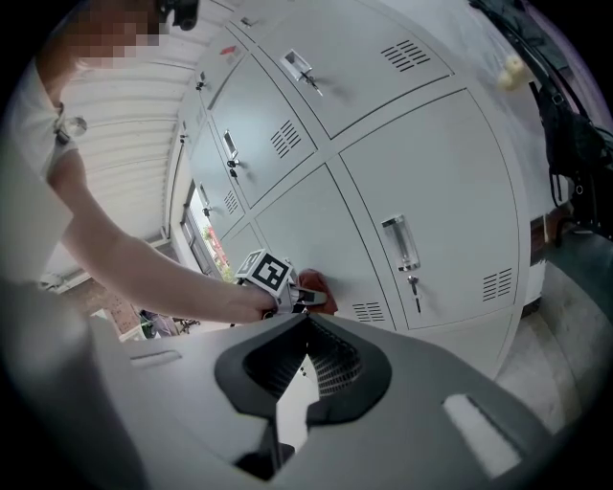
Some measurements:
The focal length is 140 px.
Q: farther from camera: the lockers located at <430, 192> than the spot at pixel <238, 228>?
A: Nope
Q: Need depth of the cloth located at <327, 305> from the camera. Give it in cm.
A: The cloth located at <327, 305> sits about 32.8 cm away.
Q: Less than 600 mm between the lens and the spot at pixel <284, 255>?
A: Yep
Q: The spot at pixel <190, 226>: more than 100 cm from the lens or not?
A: Yep
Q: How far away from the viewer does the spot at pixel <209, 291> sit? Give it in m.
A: Roughly 0.193 m.
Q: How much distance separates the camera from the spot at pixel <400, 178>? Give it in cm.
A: Close to 19.5 cm.
